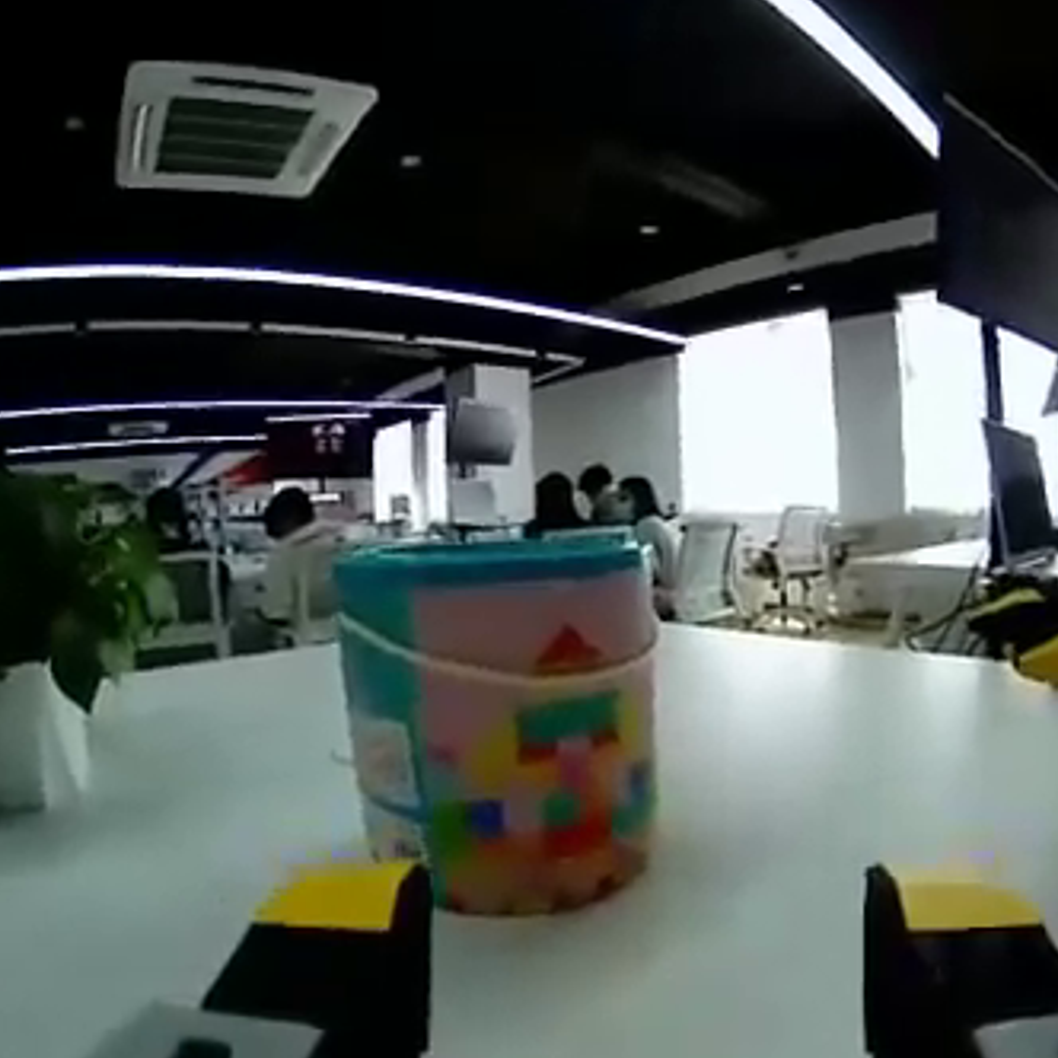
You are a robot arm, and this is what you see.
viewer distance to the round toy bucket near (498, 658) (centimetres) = 32
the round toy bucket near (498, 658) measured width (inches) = 7
